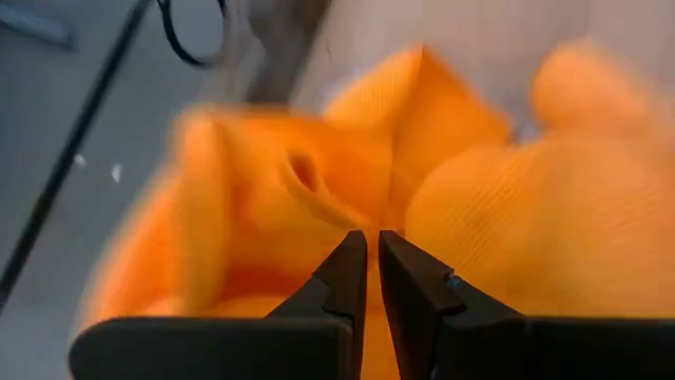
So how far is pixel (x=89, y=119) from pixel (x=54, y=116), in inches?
6.1

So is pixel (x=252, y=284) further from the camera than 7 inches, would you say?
Nope.

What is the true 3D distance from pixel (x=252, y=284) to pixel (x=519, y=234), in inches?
3.8

